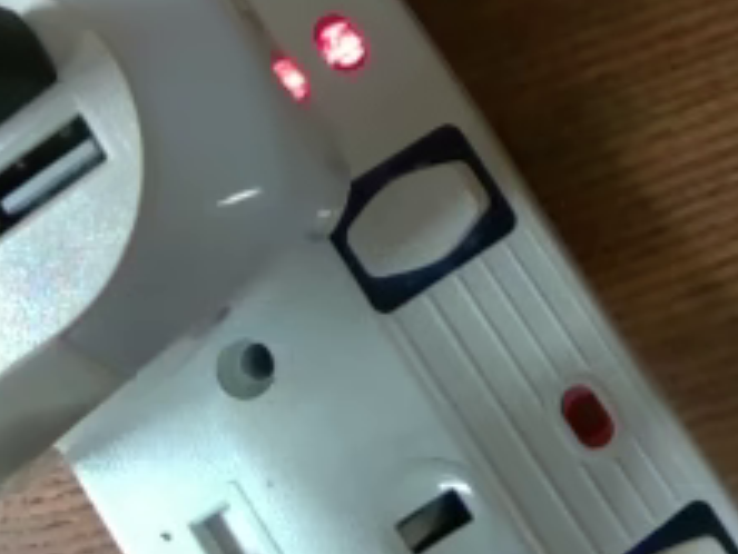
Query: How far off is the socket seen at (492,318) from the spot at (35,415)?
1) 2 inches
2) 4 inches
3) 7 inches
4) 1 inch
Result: 1
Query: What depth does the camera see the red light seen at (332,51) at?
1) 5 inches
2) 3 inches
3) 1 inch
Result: 1
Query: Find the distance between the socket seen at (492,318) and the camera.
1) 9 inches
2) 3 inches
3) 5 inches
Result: 3
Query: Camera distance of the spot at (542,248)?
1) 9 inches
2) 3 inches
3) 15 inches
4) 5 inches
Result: 4
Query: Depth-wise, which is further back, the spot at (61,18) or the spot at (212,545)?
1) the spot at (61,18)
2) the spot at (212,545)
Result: 2
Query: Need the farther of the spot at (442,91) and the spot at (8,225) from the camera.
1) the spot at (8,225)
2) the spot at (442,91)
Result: 2
